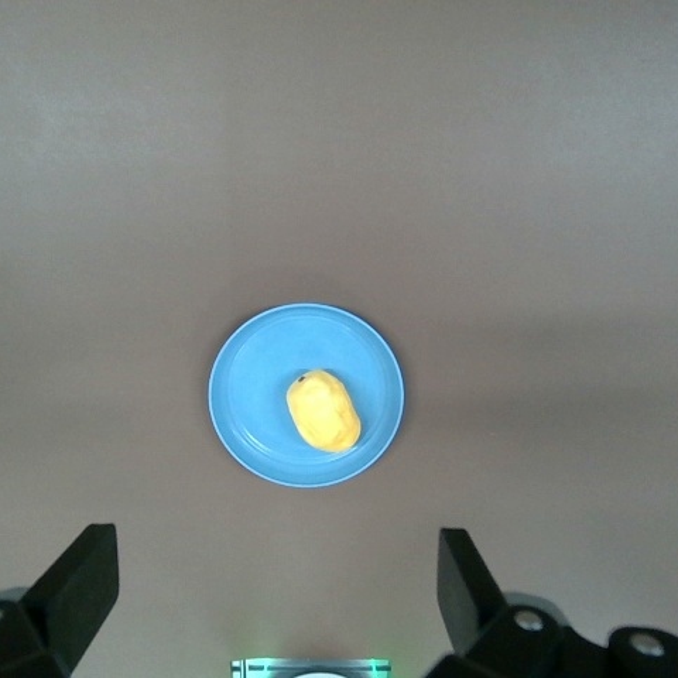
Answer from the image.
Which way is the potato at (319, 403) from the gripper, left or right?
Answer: Right.
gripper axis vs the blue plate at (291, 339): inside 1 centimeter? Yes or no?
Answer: No
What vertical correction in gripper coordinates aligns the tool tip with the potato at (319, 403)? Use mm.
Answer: The gripper should go 42 millimeters down.
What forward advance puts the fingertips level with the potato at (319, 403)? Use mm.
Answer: 363 millimeters forward.
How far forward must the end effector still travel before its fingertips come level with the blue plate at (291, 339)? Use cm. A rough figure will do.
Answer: It's 39 centimeters.
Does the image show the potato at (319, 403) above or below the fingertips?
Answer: The potato at (319, 403) appears above the fingertips in the image.
